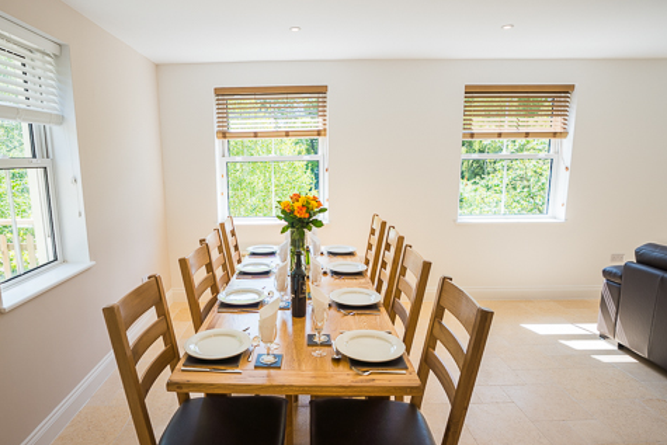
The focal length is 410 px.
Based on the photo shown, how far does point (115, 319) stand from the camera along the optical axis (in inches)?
45.2

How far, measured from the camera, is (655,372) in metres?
2.90

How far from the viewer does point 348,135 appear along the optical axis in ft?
13.0

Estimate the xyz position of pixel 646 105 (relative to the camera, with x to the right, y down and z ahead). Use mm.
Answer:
(2912, -1086, 4225)

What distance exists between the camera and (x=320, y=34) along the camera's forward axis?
3.03 meters

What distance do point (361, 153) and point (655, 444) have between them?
9.41 ft

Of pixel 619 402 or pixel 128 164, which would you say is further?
pixel 128 164

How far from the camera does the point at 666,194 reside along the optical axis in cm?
437

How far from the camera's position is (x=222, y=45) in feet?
10.5

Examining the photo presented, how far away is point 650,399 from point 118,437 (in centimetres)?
303

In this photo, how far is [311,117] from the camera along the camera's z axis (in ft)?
13.1

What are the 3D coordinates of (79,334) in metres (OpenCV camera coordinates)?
(-1.49, 0.66, 2.23)

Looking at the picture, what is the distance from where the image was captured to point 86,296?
232cm

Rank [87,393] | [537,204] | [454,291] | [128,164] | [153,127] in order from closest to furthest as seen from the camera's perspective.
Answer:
[454,291], [87,393], [128,164], [153,127], [537,204]

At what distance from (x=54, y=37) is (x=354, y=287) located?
2.10 meters

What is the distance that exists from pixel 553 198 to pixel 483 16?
90.6 inches

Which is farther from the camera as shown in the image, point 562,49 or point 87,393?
point 562,49

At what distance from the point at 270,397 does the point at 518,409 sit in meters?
1.60

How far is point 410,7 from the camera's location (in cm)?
260

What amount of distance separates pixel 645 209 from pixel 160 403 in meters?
4.71

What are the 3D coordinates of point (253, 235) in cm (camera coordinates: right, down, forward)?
(-81, 13, 402)

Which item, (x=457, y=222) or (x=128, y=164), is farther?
(x=457, y=222)

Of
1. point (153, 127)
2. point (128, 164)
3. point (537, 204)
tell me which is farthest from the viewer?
point (537, 204)
